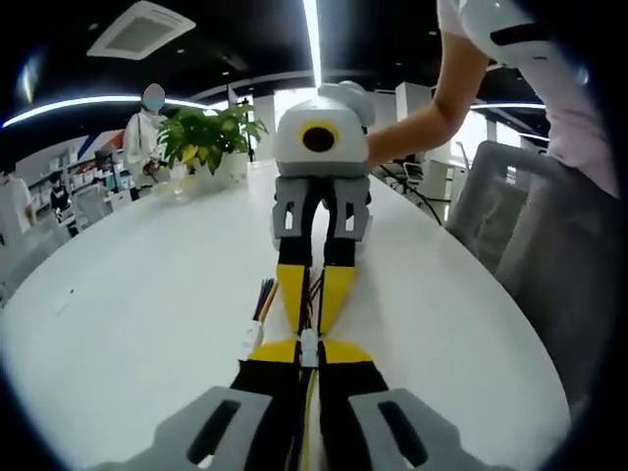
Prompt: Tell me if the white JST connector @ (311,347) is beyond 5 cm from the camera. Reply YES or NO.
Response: YES

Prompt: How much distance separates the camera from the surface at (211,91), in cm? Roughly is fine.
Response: It's 407 cm away.

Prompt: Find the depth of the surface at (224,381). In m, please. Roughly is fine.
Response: That's 0.10 m.

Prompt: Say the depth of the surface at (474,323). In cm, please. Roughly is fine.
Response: Its depth is about 12 cm.

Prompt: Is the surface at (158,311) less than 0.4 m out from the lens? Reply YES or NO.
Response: YES

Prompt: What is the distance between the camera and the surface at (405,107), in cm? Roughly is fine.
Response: Around 382 cm.

